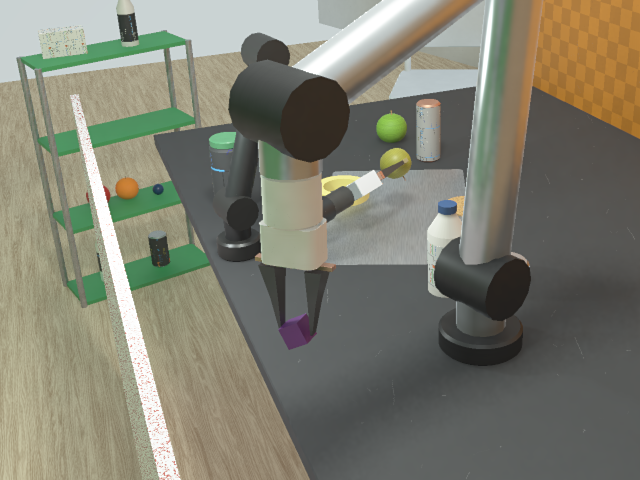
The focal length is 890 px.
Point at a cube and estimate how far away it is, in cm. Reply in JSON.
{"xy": [296, 331], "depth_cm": 107.0}
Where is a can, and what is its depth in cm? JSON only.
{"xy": [428, 130], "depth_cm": 196.5}
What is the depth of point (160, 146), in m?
2.200
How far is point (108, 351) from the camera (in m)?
2.790
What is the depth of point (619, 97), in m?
2.109
